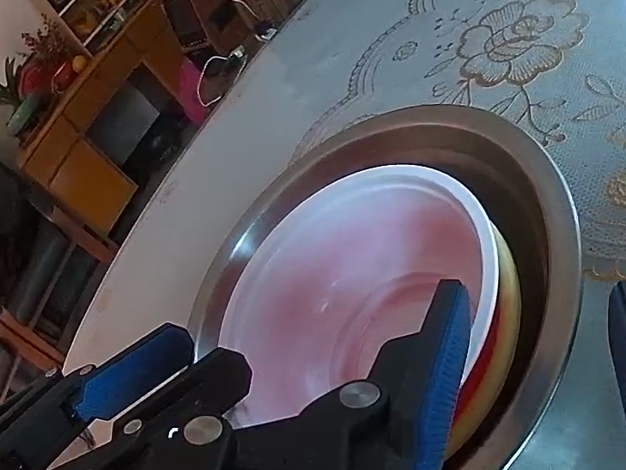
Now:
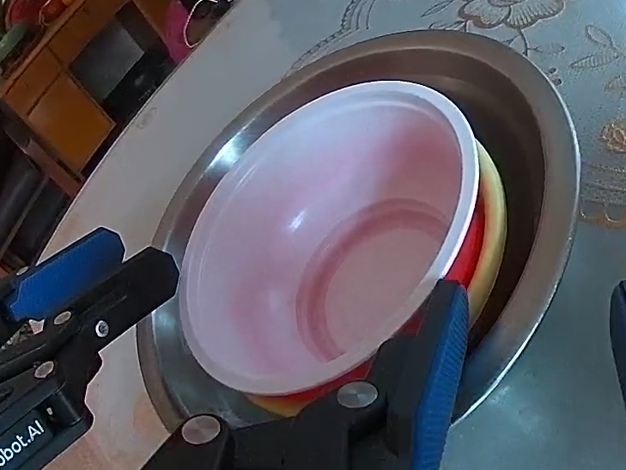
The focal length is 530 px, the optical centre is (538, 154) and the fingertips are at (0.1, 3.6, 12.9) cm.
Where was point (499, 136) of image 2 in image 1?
[505, 207]
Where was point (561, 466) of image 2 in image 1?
out of view
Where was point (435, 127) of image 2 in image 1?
[444, 204]
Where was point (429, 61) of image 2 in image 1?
[432, 136]
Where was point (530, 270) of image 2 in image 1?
[544, 339]
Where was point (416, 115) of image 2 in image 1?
[424, 195]
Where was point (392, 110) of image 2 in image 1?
[401, 192]
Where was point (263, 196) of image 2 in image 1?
[288, 280]
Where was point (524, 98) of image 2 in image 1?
[522, 170]
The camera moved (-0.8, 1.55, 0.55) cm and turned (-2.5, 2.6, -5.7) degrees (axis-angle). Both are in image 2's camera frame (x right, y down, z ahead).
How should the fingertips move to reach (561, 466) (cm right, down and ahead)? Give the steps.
Match in image 1: out of view, so can't triangulate
Depth ≈ 13.9 cm
Right of the camera ≈ 0.7 cm
Down from the camera ≈ 9.4 cm
From the fingertips = (right, down, depth) - fingertips = (0.7, 9.4, 13.9) - (0.1, 3.6, 12.9) = (0.6, 5.8, 1.0) cm
Would the fingertips close on that exact spot? no
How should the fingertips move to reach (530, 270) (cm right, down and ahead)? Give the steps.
Match in image 1: (544, 339)
Lens distortion: too large to triangulate
Depth ≈ 12.8 cm
Right of the camera = (x - centre x) * depth / focal length = (530 - 538) * 12.8 / 530 = -0.2 cm
Down from the camera = (y - centre y) * depth / focal length = (270 - 154) * 12.8 / 530 = 2.8 cm
From the fingertips = (right, down, depth) - fingertips = (-0.2, 2.8, 12.8) - (0.1, 3.6, 12.9) = (-0.3, -0.8, -0.1) cm
Would the fingertips close on that exact spot? yes
